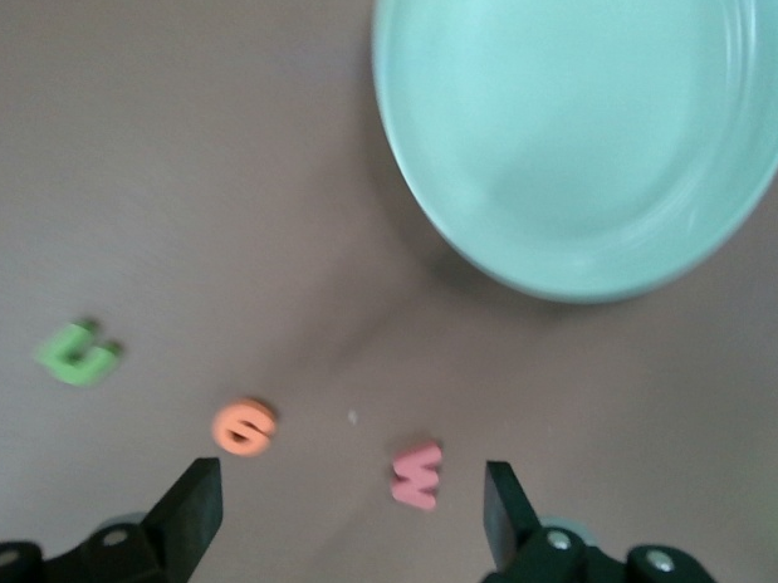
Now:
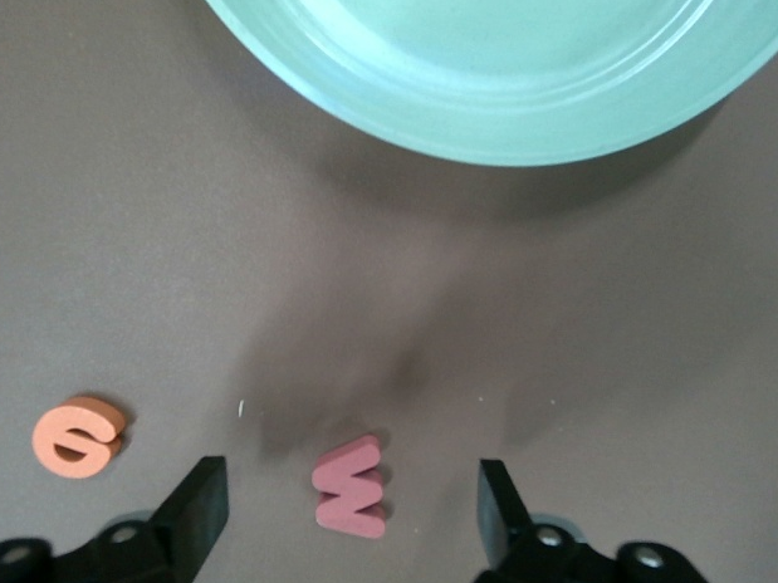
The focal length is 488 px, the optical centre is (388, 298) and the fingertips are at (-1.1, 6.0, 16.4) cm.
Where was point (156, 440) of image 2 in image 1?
[294, 434]
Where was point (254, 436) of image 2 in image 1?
[360, 436]
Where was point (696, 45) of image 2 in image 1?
[672, 230]
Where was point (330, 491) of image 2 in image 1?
[405, 476]
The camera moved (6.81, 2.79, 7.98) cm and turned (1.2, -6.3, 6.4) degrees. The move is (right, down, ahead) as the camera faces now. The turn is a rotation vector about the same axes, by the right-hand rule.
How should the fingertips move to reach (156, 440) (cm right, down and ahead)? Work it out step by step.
In image 1: (294, 434)
Lens distortion: small
Without the rotation = (294, 434) rotated by (-1.2, 6.3, -6.4) degrees = (364, 450)
Shift in x = 364 - 156 = 208 px
Pixels from centre = 364 - 388 = -24 px
Depth = (focal length * move right - pixels from centre * move ahead) / shift = (488 * 6.81 - (-24) * 7.98) / 208 = (3323.28 - (-191.52)) / 208 = 3514.8 / 208 = 16.9 cm
Right of the camera = (x - centre x) * depth / focal length = (156 - 388) * 16.9 / 488 = -8.0 cm
Down from the camera = (y - centre y) * depth / focal length = (440 - 298) * 16.9 / 488 = 4.9 cm
From the fingertips = (right, down, depth) - fingertips = (-8.0, 4.9, 16.9) - (-1.1, 6.0, 16.4) = (-6.9, -1.1, 0.5) cm
Is that point where the fingertips would close? no
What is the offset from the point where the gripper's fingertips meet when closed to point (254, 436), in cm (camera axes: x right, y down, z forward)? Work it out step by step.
In image 1: (360, 436)
Lens distortion: small
Without the rotation = (360, 436) rotated by (-1.2, 6.3, -6.4) degrees = (430, 447)
Shift in x = 430 - 254 = 176 px
Pixels from centre = 430 - 388 = 42 px
Depth = (focal length * move right - pixels from centre * move ahead) / shift = (488 * 6.81 - 42 * 7.98) / 176 = (3323.28 - 335.16) / 176 = 2988.12 / 176 = 17.0 cm
Right of the camera = (x - centre x) * depth / focal length = (254 - 388) * 17.0 / 488 = -4.7 cm
Down from the camera = (y - centre y) * depth / focal length = (436 - 298) * 17.0 / 488 = 4.8 cm
From the fingertips = (right, down, depth) - fingertips = (-4.7, 4.8, 17.0) - (-1.1, 6.0, 16.4) = (-3.6, -1.2, 0.6) cm
Is that point where the fingertips would close? maybe
